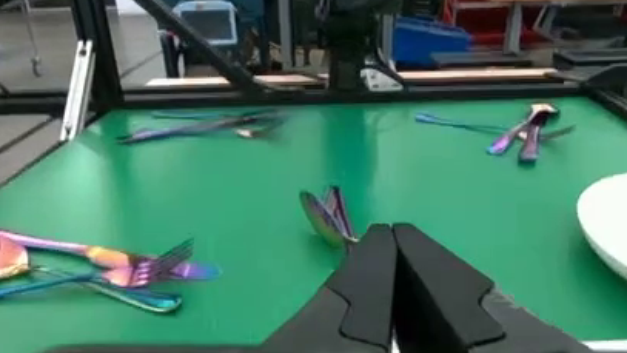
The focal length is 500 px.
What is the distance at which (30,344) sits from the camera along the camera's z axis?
1.064 ft

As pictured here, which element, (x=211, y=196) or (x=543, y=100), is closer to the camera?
(x=211, y=196)

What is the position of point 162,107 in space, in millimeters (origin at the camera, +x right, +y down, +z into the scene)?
(-224, -104, 754)

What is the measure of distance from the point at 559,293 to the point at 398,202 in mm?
166

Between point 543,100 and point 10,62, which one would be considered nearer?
point 543,100

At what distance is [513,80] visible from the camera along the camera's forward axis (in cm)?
74.6

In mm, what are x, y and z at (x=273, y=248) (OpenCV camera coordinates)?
(-32, 58, 407)

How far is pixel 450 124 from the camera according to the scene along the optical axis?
0.646 metres

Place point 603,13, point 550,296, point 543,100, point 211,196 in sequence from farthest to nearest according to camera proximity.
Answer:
point 603,13 → point 543,100 → point 211,196 → point 550,296

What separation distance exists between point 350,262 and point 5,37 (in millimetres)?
6047

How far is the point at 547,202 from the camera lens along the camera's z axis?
449 millimetres

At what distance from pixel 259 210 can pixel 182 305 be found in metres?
0.134

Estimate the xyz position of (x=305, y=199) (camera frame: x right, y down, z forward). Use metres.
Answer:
(-0.006, 0.019, 0.413)

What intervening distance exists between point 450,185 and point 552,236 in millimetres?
116

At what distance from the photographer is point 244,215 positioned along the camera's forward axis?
0.458 metres

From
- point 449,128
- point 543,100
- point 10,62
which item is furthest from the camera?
point 10,62

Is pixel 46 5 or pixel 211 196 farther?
pixel 46 5

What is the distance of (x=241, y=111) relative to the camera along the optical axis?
2.394 ft

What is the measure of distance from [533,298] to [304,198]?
0.188m

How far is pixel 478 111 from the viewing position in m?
0.685

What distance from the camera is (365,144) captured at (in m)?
0.597

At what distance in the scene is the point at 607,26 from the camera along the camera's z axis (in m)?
3.297

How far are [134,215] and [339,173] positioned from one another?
0.671ft
